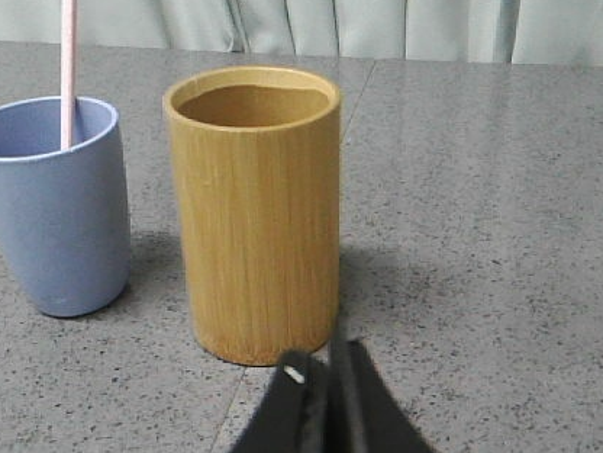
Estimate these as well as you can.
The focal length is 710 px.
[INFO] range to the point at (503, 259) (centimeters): 43.3
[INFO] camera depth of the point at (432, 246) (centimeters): 44.8
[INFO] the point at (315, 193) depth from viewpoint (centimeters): 32.1
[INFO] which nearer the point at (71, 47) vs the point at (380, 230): point at (71, 47)
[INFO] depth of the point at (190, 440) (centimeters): 32.3
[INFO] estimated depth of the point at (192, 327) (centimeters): 37.9
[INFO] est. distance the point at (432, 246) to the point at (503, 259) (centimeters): 4.4
